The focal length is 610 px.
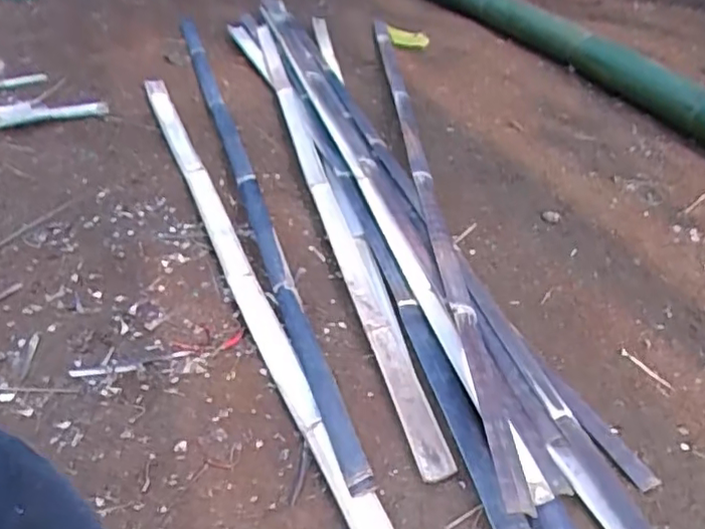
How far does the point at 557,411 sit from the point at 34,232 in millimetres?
1122

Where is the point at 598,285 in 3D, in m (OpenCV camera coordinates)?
(0.504, 0.042, 1.247)

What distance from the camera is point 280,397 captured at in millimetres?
994

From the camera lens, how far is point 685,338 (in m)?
1.14

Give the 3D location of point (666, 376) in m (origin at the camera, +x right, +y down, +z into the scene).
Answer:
(0.554, 0.198, 1.077)

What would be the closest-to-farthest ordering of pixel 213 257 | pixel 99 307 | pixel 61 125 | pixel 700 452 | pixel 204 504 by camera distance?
pixel 204 504, pixel 700 452, pixel 99 307, pixel 213 257, pixel 61 125

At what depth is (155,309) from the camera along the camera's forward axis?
3.850 feet

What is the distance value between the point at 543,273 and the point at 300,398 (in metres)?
0.60

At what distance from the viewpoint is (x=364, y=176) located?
142.2 cm

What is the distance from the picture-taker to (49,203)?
142.0 centimetres

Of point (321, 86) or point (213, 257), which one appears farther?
point (321, 86)

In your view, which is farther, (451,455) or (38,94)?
(38,94)

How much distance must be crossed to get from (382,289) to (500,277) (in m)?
0.26

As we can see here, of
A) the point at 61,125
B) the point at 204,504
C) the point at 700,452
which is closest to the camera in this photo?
the point at 204,504

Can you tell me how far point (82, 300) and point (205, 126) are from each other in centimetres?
72.5

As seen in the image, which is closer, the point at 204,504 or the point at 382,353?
the point at 204,504

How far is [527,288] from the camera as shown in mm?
1234

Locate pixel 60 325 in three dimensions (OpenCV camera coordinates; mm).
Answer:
(-525, 110, 1100)

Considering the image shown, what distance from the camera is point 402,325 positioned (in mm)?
1094

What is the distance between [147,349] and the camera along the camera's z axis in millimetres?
1095

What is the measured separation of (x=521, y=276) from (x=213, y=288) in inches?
24.58

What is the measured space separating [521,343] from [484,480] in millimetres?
305

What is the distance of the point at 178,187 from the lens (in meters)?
1.50
